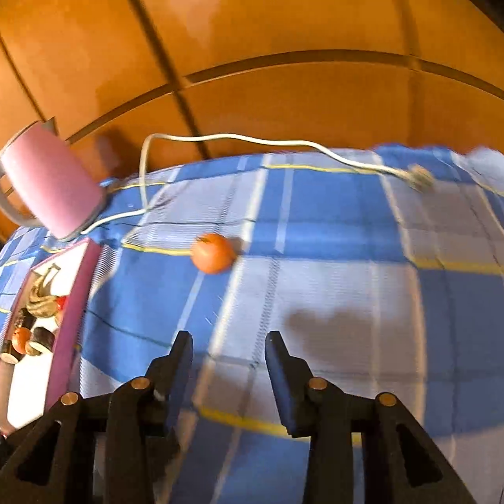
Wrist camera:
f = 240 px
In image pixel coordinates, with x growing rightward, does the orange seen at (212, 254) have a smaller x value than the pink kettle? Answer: no
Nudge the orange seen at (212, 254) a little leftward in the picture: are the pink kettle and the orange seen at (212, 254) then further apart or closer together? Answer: closer together
